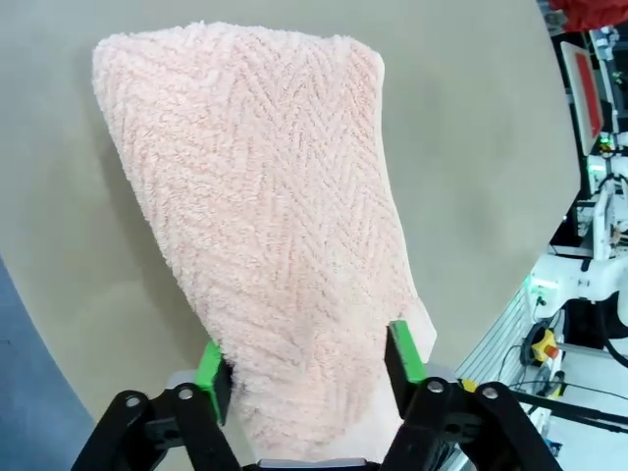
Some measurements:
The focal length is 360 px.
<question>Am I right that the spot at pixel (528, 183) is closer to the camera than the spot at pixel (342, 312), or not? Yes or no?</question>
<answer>No</answer>
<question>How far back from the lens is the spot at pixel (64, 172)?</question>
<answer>6.7 inches</answer>
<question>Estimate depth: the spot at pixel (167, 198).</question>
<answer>5.7 inches</answer>
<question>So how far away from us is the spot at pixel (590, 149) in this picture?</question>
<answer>57.1 inches</answer>
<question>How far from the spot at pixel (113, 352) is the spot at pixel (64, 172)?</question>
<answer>4.5 inches</answer>
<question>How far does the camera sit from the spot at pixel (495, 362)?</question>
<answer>32.7 inches</answer>
